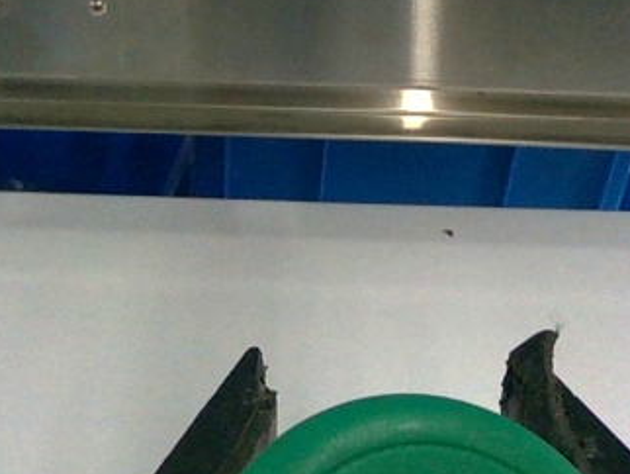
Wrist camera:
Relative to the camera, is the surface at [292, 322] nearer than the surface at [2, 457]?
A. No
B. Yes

A. No

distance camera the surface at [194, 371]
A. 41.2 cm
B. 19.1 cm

A. 41.2 cm

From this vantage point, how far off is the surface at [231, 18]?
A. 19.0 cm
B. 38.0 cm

B. 38.0 cm

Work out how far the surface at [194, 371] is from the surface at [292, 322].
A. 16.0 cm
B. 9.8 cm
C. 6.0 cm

C. 6.0 cm

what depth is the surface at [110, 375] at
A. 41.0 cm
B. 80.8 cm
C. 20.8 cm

A. 41.0 cm

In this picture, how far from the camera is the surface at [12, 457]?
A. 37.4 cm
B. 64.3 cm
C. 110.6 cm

A. 37.4 cm

